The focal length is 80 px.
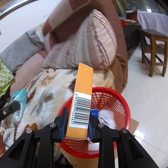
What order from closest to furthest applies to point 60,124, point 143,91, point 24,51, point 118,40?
1. point 60,124
2. point 118,40
3. point 143,91
4. point 24,51

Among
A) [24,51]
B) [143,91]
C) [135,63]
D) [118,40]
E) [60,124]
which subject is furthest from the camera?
[135,63]

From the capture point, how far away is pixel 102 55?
0.294m

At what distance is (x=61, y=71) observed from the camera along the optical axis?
0.490 metres

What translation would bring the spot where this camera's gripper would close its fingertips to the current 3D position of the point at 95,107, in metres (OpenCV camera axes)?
(0.056, 0.039, 0.151)

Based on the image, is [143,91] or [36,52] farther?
[36,52]

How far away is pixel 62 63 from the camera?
515 mm

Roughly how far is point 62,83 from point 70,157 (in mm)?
367

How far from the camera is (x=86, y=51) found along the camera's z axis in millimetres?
321

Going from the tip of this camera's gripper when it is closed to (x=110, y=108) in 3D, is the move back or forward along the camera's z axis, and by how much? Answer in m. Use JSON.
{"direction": "forward", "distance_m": 0.122}

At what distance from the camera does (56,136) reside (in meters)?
0.059

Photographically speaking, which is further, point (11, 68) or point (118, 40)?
point (11, 68)

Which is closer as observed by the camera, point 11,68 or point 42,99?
point 42,99

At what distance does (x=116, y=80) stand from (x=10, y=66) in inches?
41.95

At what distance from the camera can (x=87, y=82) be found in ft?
0.360

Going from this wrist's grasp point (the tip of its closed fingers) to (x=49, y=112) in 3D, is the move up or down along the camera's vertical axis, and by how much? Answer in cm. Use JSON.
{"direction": "down", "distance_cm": 6.4}

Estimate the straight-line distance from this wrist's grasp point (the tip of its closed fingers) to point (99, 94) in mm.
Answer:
147

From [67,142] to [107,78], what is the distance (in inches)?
11.45

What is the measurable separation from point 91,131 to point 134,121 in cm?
31.0

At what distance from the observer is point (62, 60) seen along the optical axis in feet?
1.717

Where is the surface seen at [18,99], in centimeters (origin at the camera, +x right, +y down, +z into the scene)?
(-13.1, 2.9, 11.9)

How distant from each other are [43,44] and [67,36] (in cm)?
41.2

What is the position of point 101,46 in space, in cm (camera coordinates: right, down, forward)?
(7.1, -14.8, 28.5)

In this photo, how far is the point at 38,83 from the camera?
0.521 meters

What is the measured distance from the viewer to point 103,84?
32.6 centimetres

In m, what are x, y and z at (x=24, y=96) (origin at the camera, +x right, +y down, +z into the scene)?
(-0.124, 0.025, 0.131)

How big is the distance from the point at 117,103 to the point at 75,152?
170 mm
